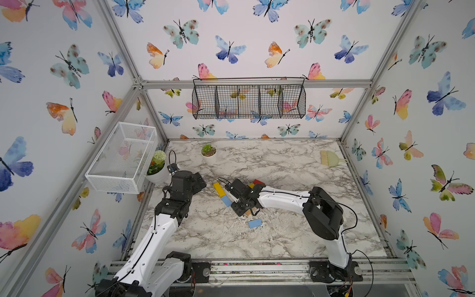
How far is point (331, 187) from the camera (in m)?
1.010
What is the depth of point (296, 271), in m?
0.767
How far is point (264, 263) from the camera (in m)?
0.786
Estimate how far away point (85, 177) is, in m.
0.589
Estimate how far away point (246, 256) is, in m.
0.798
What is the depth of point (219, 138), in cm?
126.7
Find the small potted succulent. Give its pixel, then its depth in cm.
(208, 152), 105.6 cm
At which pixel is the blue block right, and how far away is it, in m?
(256, 222), 0.880 m
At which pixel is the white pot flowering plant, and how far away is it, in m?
(157, 171), 0.959 m
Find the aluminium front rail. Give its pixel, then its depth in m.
(400, 271), 0.768 m
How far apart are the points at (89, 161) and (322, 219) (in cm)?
74.6
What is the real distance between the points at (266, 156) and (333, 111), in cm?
47.2
